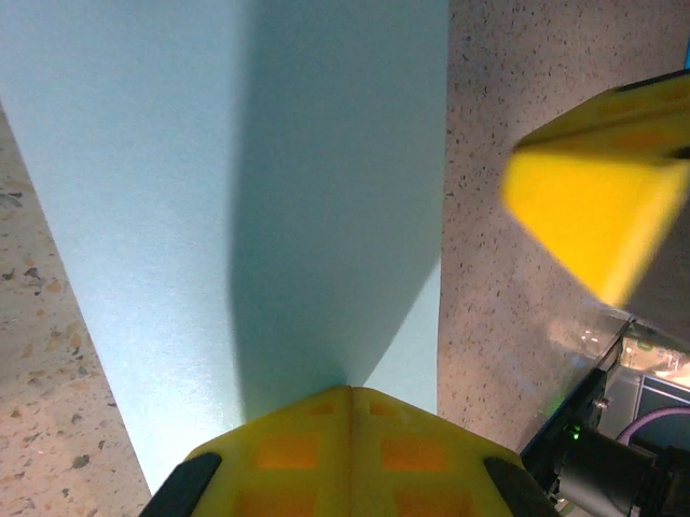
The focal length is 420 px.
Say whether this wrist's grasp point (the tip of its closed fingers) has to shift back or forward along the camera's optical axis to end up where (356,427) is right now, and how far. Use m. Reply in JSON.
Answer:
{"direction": "back", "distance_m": 0.021}

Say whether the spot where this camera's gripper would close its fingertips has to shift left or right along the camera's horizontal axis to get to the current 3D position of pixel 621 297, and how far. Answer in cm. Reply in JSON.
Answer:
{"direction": "right", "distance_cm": 6.2}

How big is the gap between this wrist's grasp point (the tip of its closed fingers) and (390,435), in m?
0.024

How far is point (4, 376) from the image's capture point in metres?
0.089

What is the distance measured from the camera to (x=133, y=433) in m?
0.110

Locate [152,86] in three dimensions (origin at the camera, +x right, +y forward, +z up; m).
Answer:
(-0.040, 0.086, 0.035)

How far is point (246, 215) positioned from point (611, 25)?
29.1 centimetres

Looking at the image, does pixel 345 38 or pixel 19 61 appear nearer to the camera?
pixel 19 61

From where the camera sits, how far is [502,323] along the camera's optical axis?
250 millimetres

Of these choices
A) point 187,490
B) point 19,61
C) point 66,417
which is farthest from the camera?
point 66,417

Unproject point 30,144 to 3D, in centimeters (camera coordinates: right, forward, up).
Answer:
(-6.2, 8.2, 2.2)

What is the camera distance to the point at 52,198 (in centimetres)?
8.6

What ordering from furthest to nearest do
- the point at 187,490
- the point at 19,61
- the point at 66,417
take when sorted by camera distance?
the point at 66,417 → the point at 19,61 → the point at 187,490

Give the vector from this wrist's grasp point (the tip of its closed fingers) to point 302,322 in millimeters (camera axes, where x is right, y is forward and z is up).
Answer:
(-13, 22, 17)

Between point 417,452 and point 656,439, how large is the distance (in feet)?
2.227

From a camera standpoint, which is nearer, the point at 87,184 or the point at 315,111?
the point at 87,184

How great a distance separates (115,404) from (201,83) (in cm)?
8.2

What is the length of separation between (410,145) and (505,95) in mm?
93

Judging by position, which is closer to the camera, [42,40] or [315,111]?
[42,40]

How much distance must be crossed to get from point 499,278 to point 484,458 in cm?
18.4

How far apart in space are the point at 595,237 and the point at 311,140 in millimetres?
71

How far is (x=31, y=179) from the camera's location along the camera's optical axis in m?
0.085

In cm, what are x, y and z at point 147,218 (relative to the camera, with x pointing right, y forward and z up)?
(-4.4, 9.2, 0.9)

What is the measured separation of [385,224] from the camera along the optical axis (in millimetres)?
131

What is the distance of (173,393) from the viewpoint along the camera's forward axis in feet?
0.356

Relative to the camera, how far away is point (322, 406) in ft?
0.265

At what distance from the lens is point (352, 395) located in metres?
0.084
